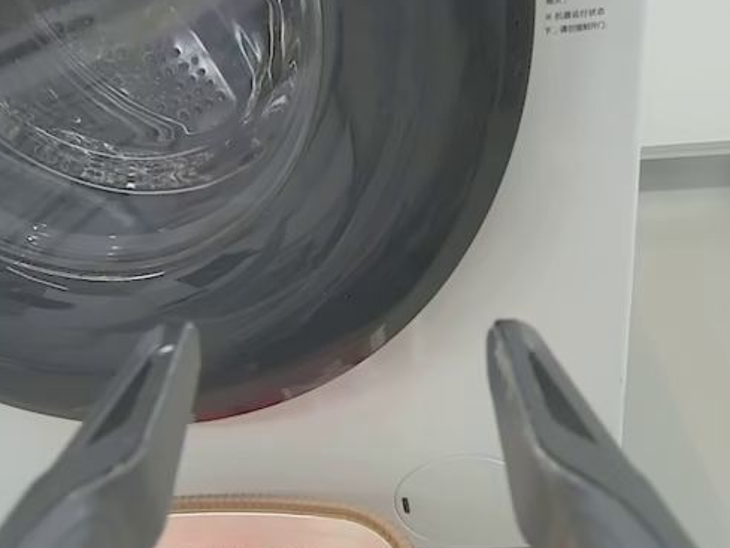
What's the depth of point (5, 124) in this frame? Round it.
Answer: 0.46 m.
What depth would a depth sensor at the camera report for point (306, 262)? Round it.
Answer: 0.42 m.
For this image, determine the depth of point (132, 127). Round it.
Answer: 0.45 m.
Is it point (400, 218) or point (132, 187) that's closer to the camera?
Answer: Point (400, 218).
